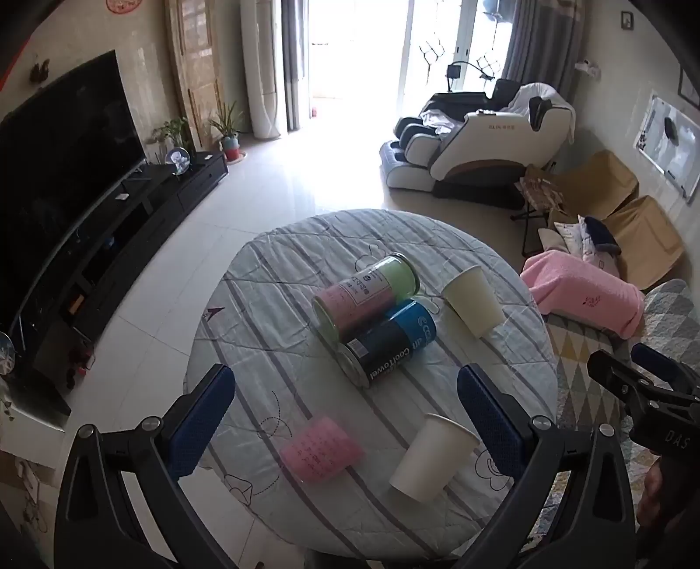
Before I do anything, I need to know how wide the blue-black can at 407,328 is. Report lengths in metres.

0.05 m.

how long the blue-black can at 407,328 in real life
Report lengths in metres.

0.12 m.

How far is it from the pink-green can at 351,303 over to the blue-black can at 407,328? Report lengths in metres.

0.07 m.

What's the straight distance from the TV stand at 154,208 over to the pink towel at 565,285? Report lengths in metres.

1.99 m.

Which is nearer to us in this shot, the pink-green can at 351,303 or the TV stand?

The pink-green can.

